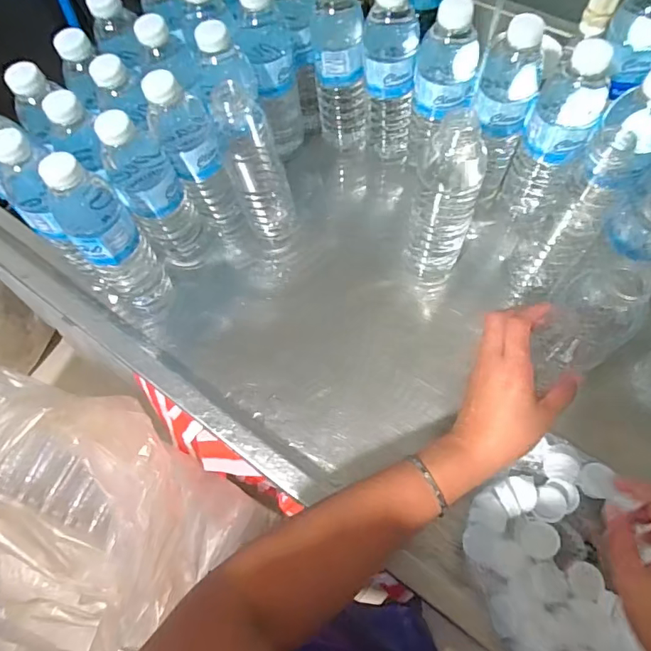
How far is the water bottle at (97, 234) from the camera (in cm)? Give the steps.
Opposite edges: (47, 155), (162, 312)
True size ≈ 20.3 cm
Size in pixels = √((162 − 47)² + (312 − 155)²) = 195 px
Focal length ≈ 480 px
Depth = focal length × true size / size in pixels = 480 × 20.3 / 195 = 50.0 cm
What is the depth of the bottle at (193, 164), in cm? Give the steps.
Opposite edges: (143, 79), (250, 255)
True size ≈ 22.8 cm
Size in pixels = √((250 − 143)² + (255 − 79)²) = 206 px
Depth = focal length × true size / size in pixels = 480 × 22.8 / 206 = 53.1 cm
